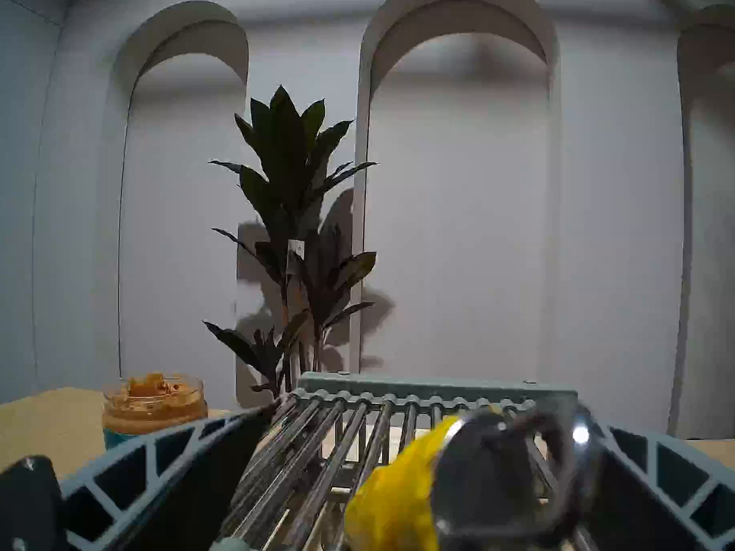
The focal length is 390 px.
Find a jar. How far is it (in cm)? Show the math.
Location: (146, 404)
Edge pixels: (102, 418), (202, 385)
Size in the image = sqrt((202 - 102)**2 + (418 - 385)**2) = 105 px
Real size ~ 7.2 cm
Depth = focal length * real size / size in the image = 390 * 7.2 / 105 = 26.7 cm
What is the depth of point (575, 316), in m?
1.474
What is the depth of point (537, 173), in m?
1.633
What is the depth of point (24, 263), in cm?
168.9
